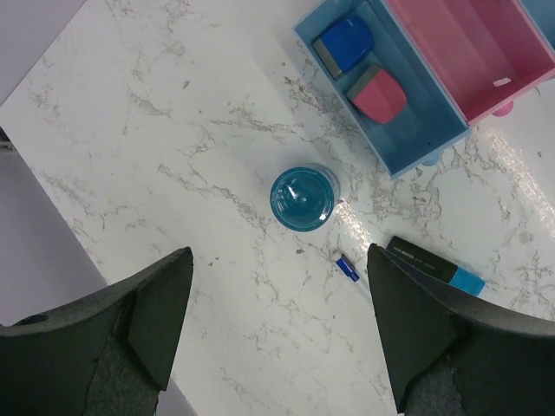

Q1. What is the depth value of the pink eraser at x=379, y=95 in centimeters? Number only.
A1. 33.8

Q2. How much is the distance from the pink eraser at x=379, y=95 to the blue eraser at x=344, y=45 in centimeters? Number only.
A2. 6.2

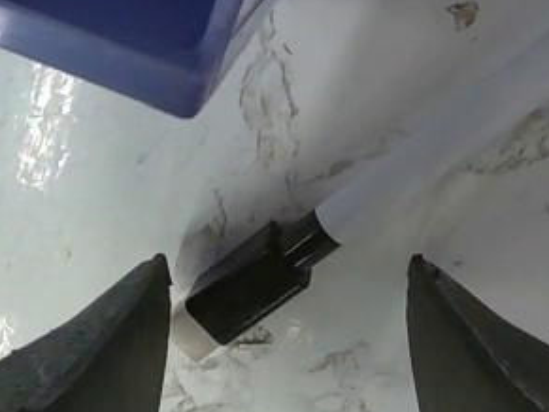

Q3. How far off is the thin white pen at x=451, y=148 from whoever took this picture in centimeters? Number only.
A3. 14.0

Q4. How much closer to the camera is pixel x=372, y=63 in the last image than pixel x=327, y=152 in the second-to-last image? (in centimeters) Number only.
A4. 25.2

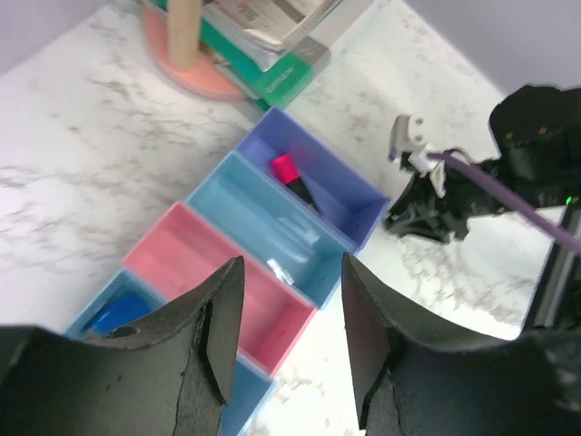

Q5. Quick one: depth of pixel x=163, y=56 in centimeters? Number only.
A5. 39.7

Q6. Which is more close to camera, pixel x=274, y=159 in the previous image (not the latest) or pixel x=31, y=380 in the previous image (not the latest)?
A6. pixel x=31, y=380 in the previous image (not the latest)

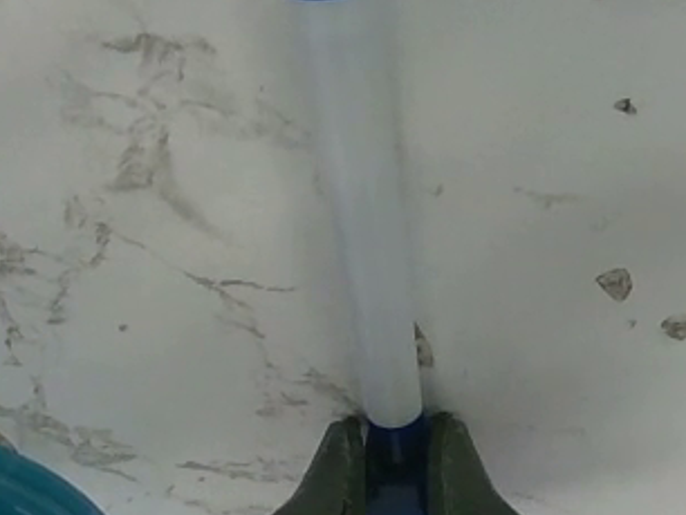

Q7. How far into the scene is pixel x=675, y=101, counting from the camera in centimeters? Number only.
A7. 10.5

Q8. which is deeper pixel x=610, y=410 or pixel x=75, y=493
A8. pixel x=75, y=493

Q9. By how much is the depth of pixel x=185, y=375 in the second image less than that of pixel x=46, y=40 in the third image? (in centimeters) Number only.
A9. 21.5

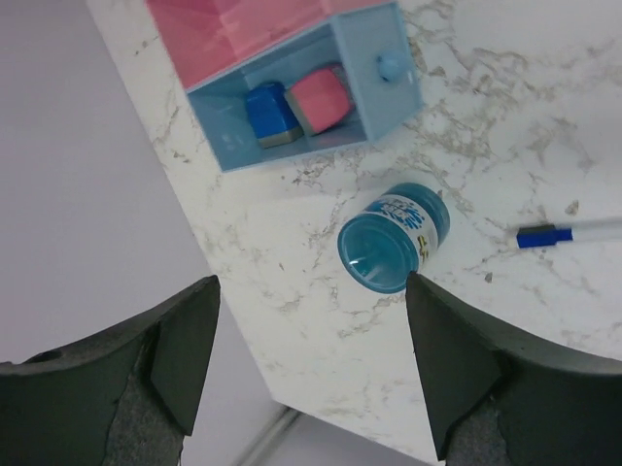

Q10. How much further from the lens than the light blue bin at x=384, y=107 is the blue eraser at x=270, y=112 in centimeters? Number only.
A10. 9.8

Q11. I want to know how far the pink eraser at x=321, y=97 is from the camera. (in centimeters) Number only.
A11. 29.4

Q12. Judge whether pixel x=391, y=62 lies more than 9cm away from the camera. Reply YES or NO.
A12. YES.

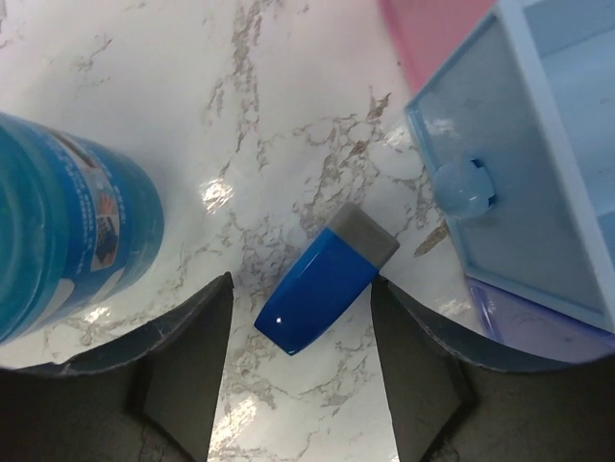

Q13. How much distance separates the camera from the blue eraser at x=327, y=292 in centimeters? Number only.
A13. 12.6

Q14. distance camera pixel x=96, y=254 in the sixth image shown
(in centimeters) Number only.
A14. 10.5

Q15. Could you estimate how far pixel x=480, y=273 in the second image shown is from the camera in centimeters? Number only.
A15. 15.0

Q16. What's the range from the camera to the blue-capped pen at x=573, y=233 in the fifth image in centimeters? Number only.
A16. 25.5

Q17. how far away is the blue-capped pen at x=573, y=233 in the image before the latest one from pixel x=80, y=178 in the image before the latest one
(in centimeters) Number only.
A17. 52.0

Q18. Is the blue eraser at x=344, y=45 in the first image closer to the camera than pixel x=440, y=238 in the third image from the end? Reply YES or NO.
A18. NO.

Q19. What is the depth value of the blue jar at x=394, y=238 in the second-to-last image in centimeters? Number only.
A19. 26.2

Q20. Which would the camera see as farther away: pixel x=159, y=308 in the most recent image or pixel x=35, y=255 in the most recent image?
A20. pixel x=159, y=308 in the most recent image

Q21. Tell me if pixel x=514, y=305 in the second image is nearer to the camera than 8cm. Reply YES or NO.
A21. NO.

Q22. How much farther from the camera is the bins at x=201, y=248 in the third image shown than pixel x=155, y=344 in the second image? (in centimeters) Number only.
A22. 25.6

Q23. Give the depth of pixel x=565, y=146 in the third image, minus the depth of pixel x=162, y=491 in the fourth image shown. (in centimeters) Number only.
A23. 9.5

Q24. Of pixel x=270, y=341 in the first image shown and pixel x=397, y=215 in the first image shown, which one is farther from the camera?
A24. pixel x=270, y=341 in the first image shown

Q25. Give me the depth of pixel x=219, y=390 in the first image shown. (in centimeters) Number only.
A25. 49.6

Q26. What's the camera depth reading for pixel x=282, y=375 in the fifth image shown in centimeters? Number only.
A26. 62.1

